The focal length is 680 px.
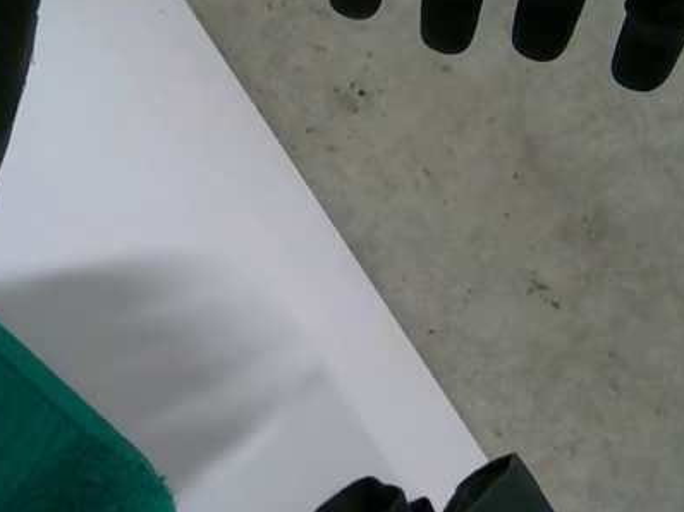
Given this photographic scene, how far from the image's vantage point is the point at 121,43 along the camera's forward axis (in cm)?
41.5

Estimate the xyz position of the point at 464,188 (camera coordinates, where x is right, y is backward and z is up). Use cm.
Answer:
(9.3, -52.1, 5.1)

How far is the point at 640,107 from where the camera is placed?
1.572ft

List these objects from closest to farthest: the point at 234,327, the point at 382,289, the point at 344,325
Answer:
1. the point at 234,327
2. the point at 344,325
3. the point at 382,289

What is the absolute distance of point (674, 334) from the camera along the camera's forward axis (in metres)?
0.487

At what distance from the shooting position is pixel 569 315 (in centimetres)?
50.7

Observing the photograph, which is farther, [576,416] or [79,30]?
[576,416]

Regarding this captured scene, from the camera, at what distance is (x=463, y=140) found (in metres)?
0.518

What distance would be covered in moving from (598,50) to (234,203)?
0.279 meters

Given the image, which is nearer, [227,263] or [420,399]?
[227,263]

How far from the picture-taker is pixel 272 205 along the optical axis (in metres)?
0.463

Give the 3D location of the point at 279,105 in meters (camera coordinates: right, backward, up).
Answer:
(-0.051, -0.559, 0.122)

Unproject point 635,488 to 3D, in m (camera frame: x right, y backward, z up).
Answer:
(0.222, -0.506, -0.176)

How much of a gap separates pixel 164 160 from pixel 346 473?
191mm

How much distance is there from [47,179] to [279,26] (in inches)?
12.84

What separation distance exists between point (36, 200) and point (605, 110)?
1.272ft

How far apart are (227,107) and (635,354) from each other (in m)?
0.351

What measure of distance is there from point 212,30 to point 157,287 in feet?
1.138

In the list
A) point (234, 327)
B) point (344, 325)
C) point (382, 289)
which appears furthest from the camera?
point (382, 289)

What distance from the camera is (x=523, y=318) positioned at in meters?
0.518

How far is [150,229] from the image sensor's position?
31.3 cm

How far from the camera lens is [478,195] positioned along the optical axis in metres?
0.519

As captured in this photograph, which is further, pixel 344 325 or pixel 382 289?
pixel 382 289
